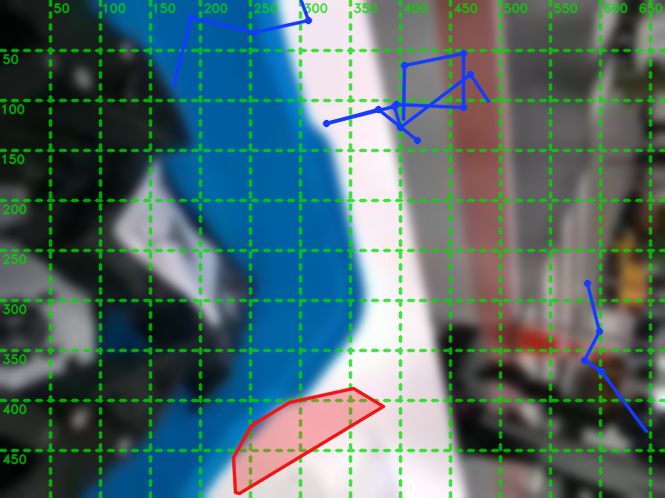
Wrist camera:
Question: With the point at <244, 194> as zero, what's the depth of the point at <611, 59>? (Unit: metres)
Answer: 6.6

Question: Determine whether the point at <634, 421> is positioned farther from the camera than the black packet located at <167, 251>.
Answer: Yes

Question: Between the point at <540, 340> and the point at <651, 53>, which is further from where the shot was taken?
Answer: point at <651, 53>

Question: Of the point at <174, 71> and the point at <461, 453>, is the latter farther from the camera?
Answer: Yes

